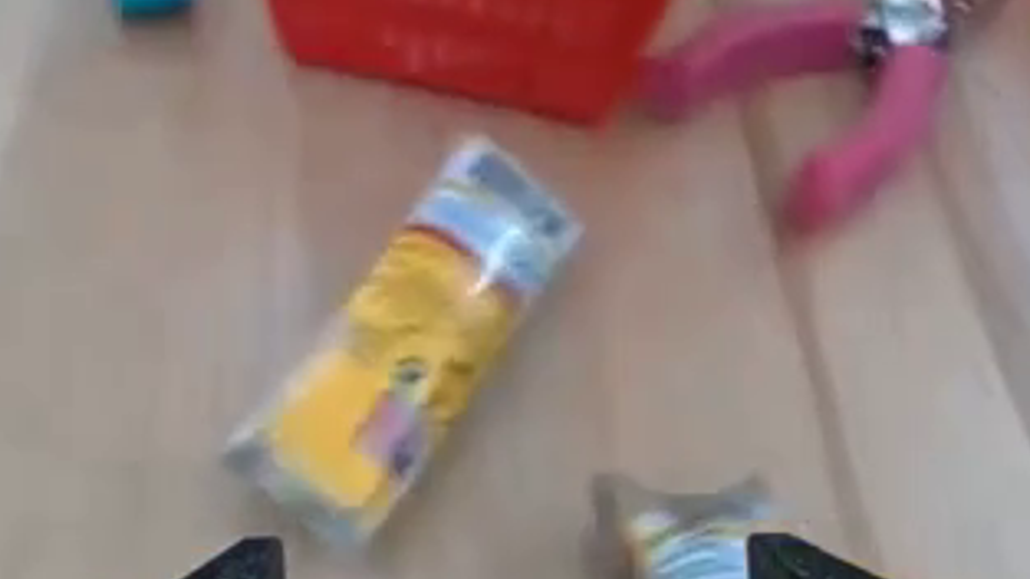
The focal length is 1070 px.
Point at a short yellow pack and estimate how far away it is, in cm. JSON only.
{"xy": [409, 333], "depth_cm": 20.7}
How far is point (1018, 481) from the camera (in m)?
0.23
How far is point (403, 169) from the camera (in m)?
0.27
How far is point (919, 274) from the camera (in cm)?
26.0
